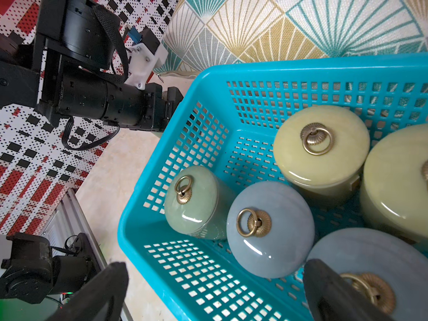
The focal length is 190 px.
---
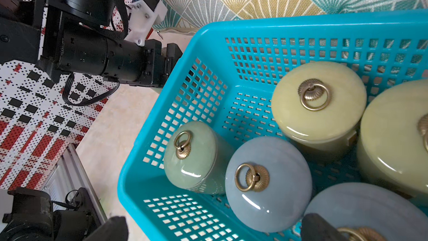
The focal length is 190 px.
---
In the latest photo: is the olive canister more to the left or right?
right

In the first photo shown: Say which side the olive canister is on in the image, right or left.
right

